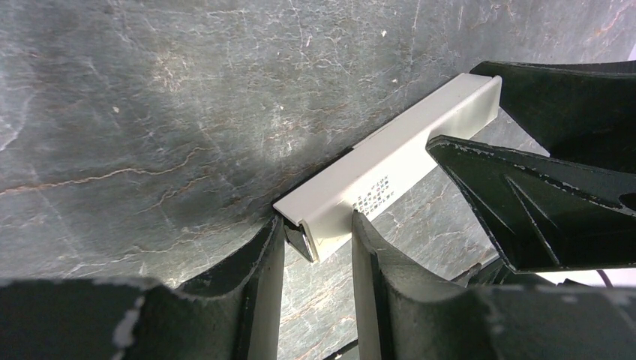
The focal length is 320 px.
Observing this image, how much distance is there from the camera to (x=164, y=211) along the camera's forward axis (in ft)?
0.38

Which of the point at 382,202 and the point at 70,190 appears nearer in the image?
the point at 70,190

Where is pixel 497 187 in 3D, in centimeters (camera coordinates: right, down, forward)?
(8.4, 0.4, 15.4)

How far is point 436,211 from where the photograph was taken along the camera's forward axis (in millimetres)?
263

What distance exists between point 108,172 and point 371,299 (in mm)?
89

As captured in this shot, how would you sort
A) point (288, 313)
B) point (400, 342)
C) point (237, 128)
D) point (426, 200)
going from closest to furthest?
point (400, 342)
point (237, 128)
point (288, 313)
point (426, 200)

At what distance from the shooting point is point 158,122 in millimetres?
104

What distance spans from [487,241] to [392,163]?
0.30 meters

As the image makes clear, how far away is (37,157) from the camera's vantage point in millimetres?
87

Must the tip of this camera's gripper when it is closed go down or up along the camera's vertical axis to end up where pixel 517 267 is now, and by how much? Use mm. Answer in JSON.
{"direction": "down", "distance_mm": 25}

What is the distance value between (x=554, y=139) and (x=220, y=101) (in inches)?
7.88

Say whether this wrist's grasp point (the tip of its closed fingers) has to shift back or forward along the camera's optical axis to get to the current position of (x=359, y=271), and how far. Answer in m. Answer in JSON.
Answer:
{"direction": "back", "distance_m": 0.032}

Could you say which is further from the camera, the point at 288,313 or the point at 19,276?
the point at 288,313

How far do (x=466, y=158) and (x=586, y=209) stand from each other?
5.2 cm

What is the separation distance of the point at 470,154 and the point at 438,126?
2.5 cm

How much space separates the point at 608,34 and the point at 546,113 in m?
0.32

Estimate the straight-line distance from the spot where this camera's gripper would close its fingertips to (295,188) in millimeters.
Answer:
19

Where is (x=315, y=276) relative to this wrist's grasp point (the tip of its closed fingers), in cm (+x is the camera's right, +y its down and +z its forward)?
(-0.2, 3.7, 4.1)

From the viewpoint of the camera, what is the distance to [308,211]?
5.25 inches

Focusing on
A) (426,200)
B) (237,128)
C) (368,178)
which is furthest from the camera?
(426,200)

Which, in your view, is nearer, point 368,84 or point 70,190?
point 70,190

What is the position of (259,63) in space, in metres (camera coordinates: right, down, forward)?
(-0.023, -0.043, 0.118)

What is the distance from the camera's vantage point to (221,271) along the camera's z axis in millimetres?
84

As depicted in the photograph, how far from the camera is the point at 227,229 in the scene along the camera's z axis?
0.449 feet

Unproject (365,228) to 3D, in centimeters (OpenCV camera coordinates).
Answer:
(1.6, 1.8, 12.2)

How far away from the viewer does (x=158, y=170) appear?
4.30 inches

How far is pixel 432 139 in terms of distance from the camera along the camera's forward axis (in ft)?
0.53
